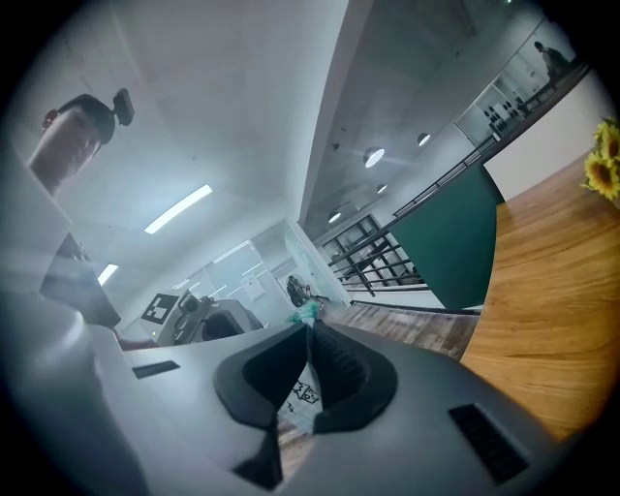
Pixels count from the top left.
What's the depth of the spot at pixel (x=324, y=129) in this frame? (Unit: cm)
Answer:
Approximately 129 centimeters.
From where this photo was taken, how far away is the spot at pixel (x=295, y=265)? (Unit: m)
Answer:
About 4.20 meters from the camera.
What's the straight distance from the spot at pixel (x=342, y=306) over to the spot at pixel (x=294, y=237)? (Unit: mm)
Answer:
1872 millimeters
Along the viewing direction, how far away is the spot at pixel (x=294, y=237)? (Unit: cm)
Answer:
Estimated at 324 centimeters.
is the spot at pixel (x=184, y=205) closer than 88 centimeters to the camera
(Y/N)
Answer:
N
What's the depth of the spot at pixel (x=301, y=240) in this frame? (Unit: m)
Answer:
3.07 meters from the camera.
